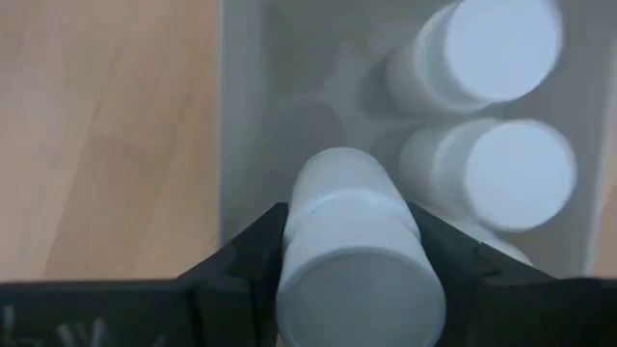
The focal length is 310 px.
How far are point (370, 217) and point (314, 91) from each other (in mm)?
117

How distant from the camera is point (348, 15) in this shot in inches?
6.59

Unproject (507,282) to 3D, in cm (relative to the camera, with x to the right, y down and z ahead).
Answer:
(3.6, 2.0, 5.6)

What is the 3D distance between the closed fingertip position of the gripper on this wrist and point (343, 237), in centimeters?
4.5

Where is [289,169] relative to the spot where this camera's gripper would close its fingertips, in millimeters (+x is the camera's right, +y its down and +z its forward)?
(-20, -21, 69)

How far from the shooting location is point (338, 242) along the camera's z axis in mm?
64

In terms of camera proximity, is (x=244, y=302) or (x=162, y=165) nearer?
(x=244, y=302)

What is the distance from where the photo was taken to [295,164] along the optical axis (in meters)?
0.178

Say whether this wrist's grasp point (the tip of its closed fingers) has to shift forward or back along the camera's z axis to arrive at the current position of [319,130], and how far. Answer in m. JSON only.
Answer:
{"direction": "forward", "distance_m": 0.067}

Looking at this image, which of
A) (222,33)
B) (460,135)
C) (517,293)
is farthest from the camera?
(222,33)

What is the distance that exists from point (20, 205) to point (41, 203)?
12 mm

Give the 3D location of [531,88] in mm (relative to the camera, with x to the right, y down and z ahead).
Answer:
(74, -28, 102)

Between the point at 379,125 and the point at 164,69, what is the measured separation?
0.404 ft

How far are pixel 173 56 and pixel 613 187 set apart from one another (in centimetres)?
25.8

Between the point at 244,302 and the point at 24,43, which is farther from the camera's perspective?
the point at 24,43

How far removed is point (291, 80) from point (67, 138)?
13.1cm

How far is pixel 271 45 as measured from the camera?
0.555 feet

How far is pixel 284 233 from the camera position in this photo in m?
0.082

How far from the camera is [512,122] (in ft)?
0.343

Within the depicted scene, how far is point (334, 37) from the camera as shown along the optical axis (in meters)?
0.169

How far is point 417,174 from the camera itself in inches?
5.66

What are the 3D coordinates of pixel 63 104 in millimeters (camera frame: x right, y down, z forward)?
(-137, -38, 174)

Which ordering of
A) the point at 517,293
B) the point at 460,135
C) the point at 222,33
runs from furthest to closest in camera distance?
the point at 222,33 → the point at 460,135 → the point at 517,293

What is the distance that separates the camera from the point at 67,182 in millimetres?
178

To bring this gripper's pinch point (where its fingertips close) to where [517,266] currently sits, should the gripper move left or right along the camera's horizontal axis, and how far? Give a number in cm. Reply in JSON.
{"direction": "right", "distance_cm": 3.2}

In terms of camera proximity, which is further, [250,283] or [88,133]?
[88,133]
